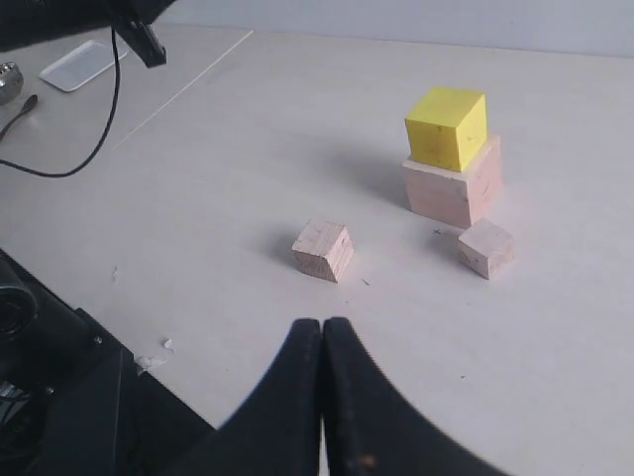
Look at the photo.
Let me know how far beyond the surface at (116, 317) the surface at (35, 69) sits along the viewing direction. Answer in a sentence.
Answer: My estimate is 77 cm.
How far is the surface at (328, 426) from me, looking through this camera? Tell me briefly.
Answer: Around 10 cm.
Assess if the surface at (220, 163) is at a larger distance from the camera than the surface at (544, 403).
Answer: yes
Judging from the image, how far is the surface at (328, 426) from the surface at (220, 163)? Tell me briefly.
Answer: About 75 cm.
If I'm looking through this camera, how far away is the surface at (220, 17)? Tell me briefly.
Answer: About 121 cm.
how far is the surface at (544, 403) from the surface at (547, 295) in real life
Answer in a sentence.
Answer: I get 11 cm.
